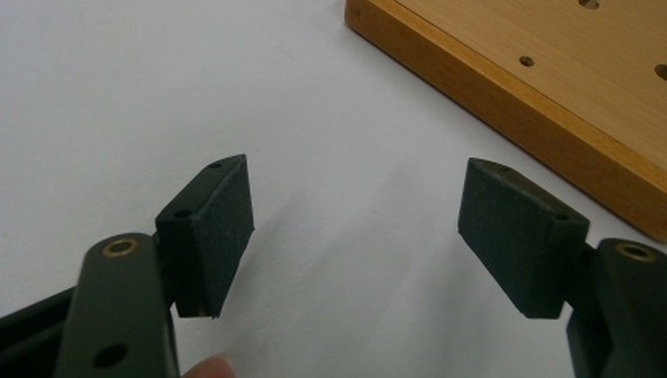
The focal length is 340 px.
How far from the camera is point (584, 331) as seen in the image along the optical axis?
0.065m

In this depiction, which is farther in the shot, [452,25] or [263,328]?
[452,25]

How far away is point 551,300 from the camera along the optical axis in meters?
0.076

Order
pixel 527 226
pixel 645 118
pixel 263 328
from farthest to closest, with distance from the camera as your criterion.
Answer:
1. pixel 645 118
2. pixel 263 328
3. pixel 527 226

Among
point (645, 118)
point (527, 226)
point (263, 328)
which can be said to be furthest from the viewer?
point (645, 118)

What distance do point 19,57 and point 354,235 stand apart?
0.549 ft

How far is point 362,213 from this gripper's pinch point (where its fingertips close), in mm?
23

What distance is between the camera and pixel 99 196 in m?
0.122

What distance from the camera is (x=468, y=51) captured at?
13.9cm

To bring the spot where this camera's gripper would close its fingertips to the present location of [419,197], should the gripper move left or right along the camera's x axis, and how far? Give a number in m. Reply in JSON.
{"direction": "right", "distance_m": 0.028}

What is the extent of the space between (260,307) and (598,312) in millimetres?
86

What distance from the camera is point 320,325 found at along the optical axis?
106 millimetres

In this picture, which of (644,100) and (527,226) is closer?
(527,226)

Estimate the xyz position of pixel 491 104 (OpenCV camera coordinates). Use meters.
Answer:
(0.064, -0.034, 0.139)

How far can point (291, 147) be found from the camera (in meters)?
0.137

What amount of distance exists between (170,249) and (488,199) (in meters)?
0.078

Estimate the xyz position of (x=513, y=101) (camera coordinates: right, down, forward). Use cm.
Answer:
(6.9, -3.4, 13.0)

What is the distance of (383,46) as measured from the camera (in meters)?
0.163

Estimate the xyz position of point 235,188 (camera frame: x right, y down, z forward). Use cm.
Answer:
(-2.6, 0.0, 8.9)

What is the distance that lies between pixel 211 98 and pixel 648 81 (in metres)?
0.178

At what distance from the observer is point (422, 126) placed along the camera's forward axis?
0.147 metres

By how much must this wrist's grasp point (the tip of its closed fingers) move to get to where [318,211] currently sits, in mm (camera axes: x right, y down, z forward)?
(-10, 13, 17)

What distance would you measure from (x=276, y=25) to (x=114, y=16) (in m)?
0.080

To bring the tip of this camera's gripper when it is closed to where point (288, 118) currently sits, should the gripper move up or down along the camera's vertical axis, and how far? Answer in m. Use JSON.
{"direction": "up", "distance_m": 0.025}

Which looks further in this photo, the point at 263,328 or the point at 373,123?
the point at 373,123

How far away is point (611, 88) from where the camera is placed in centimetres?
13.1

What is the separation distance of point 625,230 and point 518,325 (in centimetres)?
6.1
